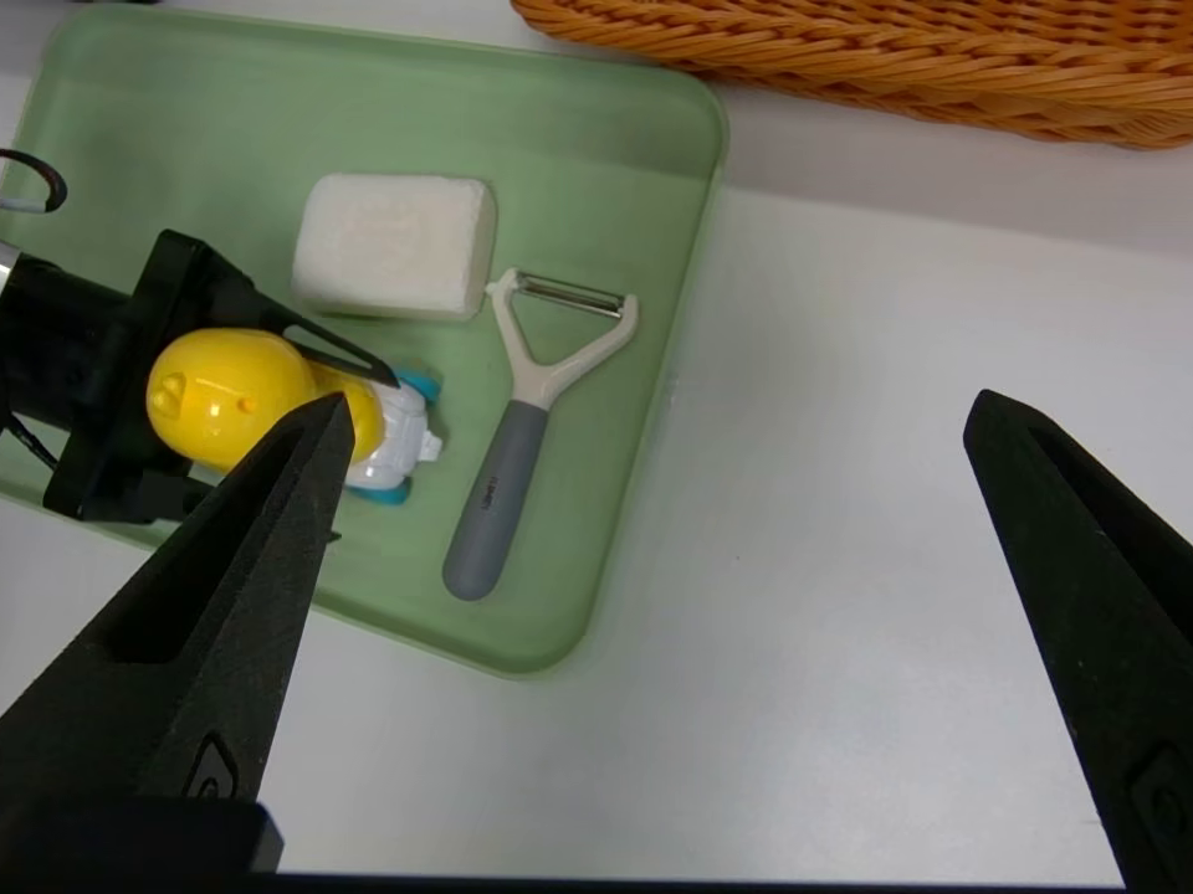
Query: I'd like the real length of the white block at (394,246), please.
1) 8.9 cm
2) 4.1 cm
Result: 1)
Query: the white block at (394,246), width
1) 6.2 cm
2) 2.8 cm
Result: 1)
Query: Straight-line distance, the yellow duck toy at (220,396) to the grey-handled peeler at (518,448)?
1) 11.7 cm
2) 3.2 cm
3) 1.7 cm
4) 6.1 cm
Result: 1)
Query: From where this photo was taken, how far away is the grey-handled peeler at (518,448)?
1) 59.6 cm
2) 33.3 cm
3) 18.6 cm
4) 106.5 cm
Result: 2)
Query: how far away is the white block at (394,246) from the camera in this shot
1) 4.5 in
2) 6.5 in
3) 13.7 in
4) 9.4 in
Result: 3)
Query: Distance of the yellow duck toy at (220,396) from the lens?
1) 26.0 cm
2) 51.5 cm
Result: 1)
